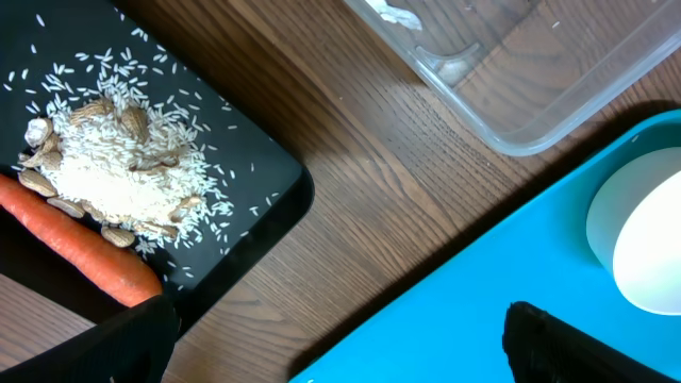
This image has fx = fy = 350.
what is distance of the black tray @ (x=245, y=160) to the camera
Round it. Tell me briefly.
Its depth is about 23 cm.

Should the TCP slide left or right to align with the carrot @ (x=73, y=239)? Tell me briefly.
I'm going with left.

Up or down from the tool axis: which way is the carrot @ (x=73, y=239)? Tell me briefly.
It's down.

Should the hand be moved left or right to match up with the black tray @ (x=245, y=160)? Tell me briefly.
Left, that's it.

